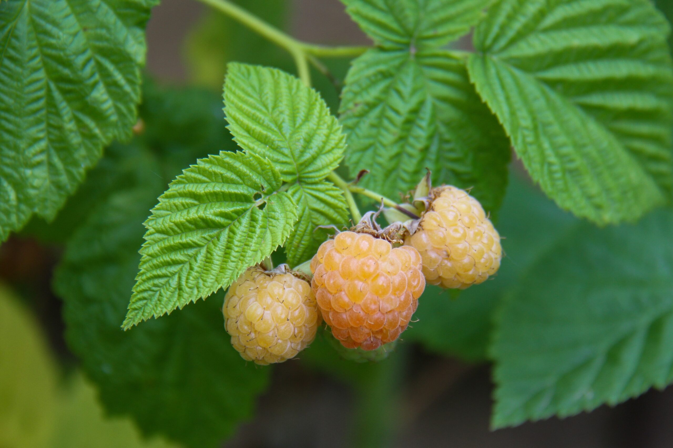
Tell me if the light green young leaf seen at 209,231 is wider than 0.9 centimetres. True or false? True
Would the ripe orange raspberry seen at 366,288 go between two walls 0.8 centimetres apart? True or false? False
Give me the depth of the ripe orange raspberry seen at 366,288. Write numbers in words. Fourteen centimetres
